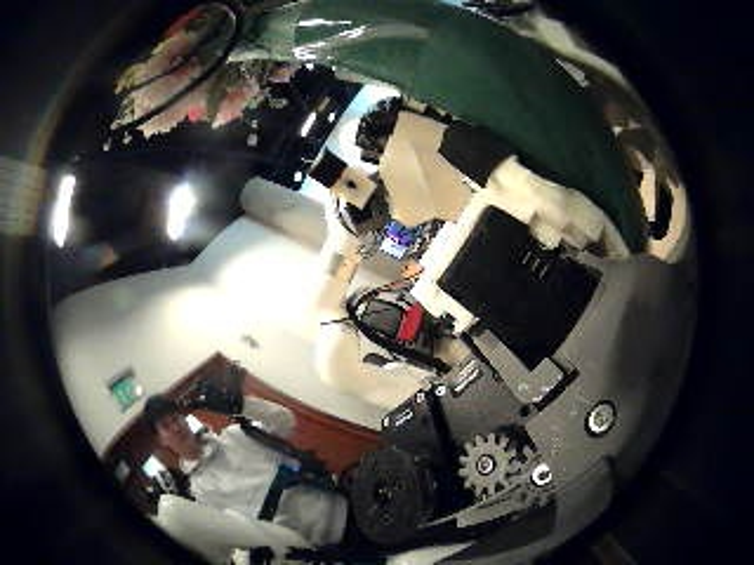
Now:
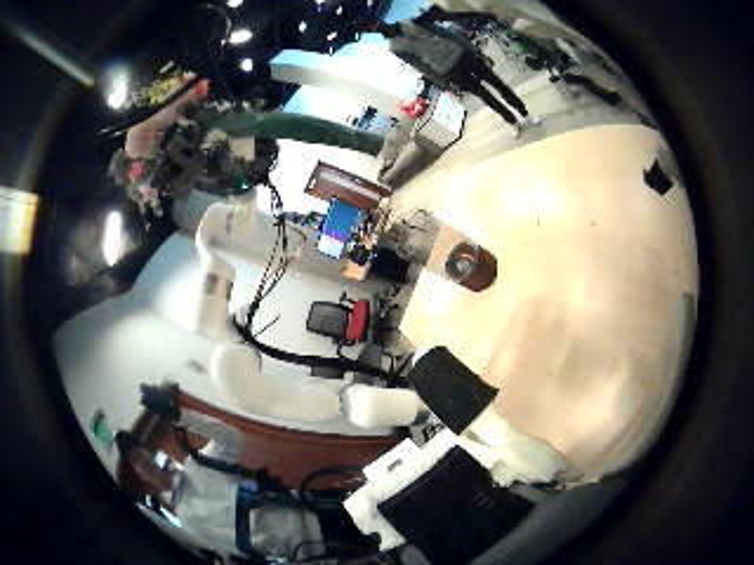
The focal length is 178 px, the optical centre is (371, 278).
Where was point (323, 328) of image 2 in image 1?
[377, 324]
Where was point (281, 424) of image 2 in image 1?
[322, 409]
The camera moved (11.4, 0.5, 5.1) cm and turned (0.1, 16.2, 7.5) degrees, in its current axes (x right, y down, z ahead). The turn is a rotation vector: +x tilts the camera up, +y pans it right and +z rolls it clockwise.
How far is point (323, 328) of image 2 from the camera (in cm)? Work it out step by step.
In image 1: (377, 324)
Lens distortion: small
Corrected for the turn = (377, 324) rotated by (-0.1, -16.2, -7.5) degrees = (332, 328)
Parallax in x = 332 − 323 = 9 px, too small to triangulate
Depth ≈ 212.2 cm
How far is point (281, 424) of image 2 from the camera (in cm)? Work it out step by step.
In image 1: (322, 409)
Lens distortion: too large to triangulate
Depth ≈ 102.5 cm
